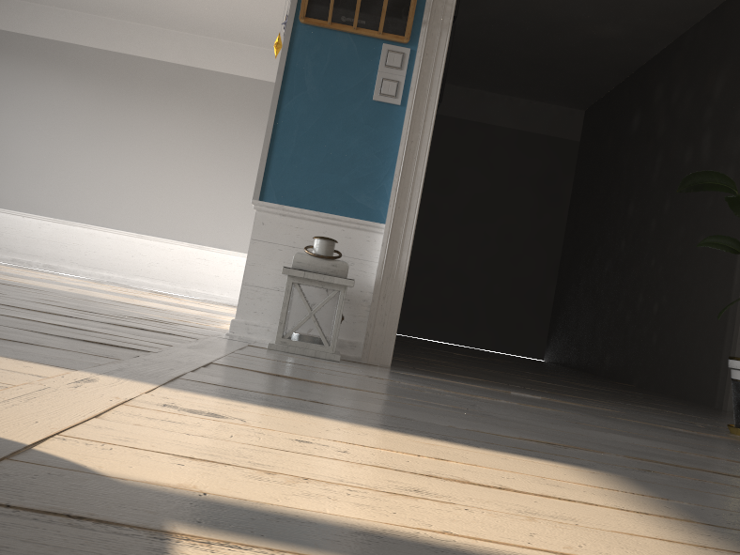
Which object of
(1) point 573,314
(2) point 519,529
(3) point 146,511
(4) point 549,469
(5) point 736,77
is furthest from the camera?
(1) point 573,314

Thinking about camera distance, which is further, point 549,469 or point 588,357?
point 588,357

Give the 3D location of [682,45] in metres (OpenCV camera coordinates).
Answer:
(2.64, -1.96, 6.91)

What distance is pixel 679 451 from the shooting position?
2184mm

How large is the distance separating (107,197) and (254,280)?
257 inches

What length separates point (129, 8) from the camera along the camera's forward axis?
911 centimetres

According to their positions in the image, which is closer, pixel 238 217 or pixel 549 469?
pixel 549 469

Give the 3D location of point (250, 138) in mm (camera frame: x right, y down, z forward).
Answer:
(-1387, -1613, 9611)

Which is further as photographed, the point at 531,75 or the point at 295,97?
the point at 531,75

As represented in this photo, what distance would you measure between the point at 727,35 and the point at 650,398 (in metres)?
2.90

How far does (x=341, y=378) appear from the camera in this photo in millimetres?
2548

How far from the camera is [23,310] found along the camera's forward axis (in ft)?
9.86

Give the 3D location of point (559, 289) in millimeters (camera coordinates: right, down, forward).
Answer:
(2170, 139, 9496)

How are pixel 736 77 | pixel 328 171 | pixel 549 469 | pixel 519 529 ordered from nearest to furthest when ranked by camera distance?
1. pixel 519 529
2. pixel 549 469
3. pixel 328 171
4. pixel 736 77

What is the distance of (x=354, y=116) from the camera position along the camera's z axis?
11.9ft

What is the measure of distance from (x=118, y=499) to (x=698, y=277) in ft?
18.5

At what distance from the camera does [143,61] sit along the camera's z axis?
959cm

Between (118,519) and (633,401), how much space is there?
3.89 m

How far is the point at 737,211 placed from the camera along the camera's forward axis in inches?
129

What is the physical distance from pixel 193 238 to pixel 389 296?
6.36 m

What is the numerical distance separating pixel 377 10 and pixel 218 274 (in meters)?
6.28

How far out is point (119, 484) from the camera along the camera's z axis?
2.84 feet

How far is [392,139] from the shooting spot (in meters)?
3.62
